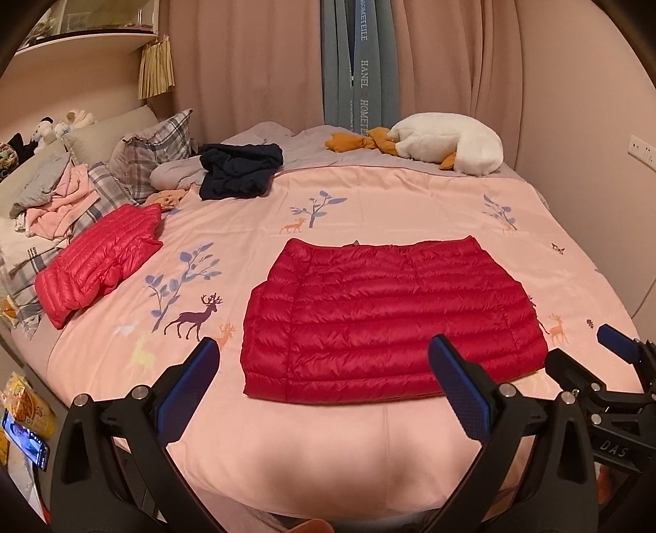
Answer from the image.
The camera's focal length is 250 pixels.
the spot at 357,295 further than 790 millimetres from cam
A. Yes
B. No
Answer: B
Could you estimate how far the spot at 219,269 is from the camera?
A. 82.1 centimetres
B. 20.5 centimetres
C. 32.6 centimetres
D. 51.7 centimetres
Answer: D
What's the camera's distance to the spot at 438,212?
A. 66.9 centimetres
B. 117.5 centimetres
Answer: A
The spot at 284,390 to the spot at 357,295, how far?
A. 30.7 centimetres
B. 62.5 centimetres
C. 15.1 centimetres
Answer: C
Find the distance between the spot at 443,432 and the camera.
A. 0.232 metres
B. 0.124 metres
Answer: A
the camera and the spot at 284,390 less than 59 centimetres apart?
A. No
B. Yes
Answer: B
